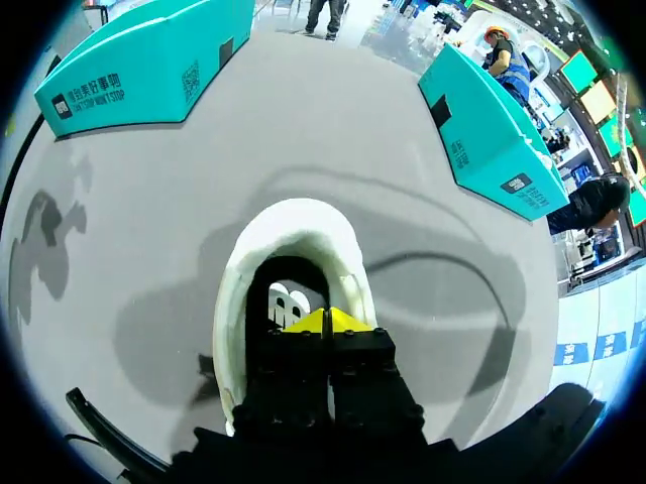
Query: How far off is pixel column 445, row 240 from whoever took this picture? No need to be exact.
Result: 0.24 m
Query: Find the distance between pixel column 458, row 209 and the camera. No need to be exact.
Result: 0.27 m
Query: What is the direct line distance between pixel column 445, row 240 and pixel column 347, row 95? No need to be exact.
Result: 0.26 m
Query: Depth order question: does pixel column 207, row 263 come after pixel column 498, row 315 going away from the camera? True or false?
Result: false
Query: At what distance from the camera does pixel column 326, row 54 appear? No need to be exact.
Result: 0.32 m
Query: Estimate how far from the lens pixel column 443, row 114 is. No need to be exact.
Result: 0.31 m
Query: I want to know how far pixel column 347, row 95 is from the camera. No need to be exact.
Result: 0.28 m
